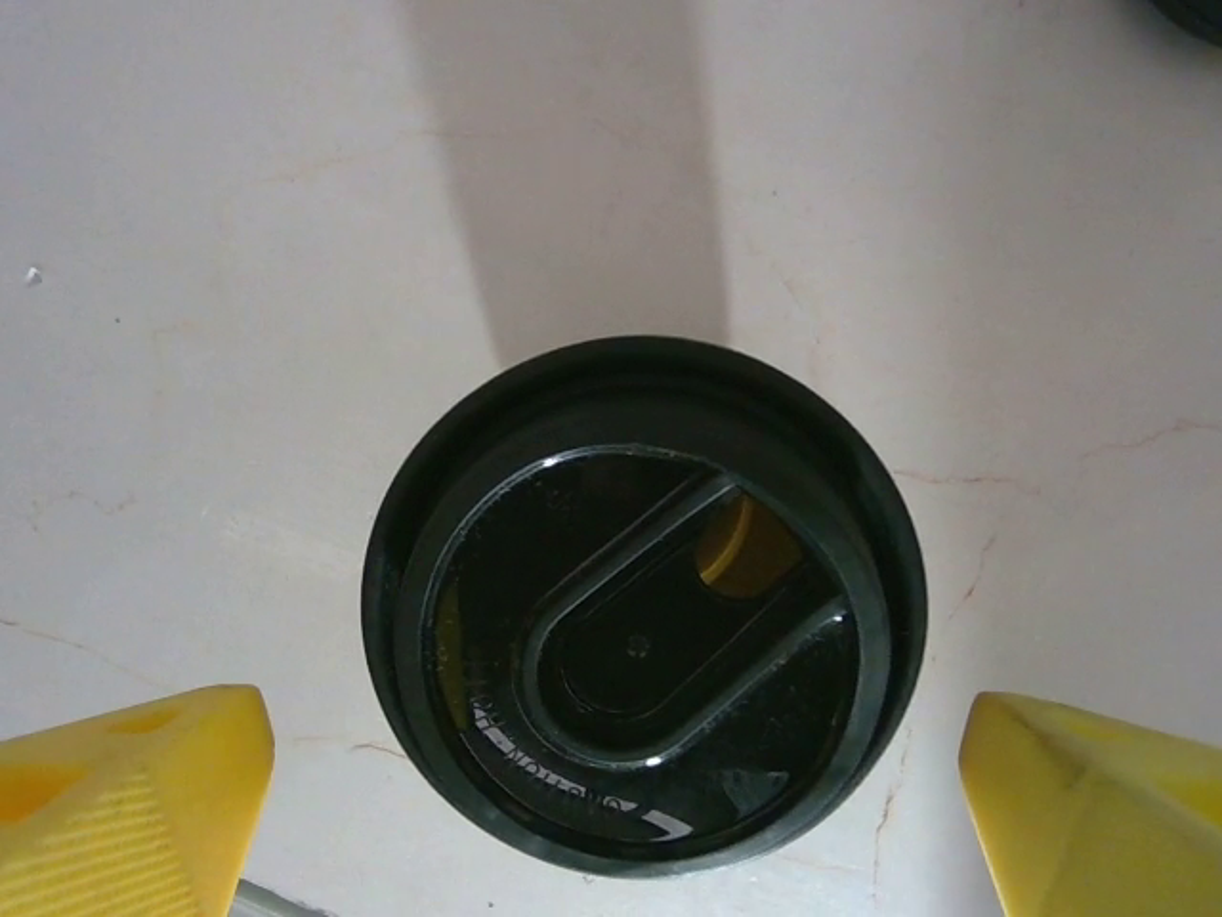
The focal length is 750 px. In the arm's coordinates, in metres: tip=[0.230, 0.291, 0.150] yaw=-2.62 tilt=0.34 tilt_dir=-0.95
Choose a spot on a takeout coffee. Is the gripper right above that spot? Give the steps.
Takeout coffee: pixel (644, 600)
Going straight down, the gripper lands at: (620, 684)
Error right in the picture ≈ 0.003 m
Error up in the picture ≈ 0.012 m
Picture right, in the arm's axes = (cos(yaw), sin(yaw)) = (cos(-2.62), sin(-2.62)) = (-0.867, -0.498)
Picture up, in the arm's axes = (-sin(yaw), cos(yaw)) = (0.498, -0.867)
Move = error right * picture right + error up * picture up = 0.003 * (-0.867, -0.498) + 0.012 * (0.498, -0.867) = (0.003, -0.012) m
Goal = tip + move = (0.230, 0.291) + (0.003, -0.012) = (0.233, 0.279) m
Distance to move = sqrt(0.003^2 + (-0.012)^2) = 0.012 m
Lined up (within 0.02 m)? 0.012 < 0.02, so yes
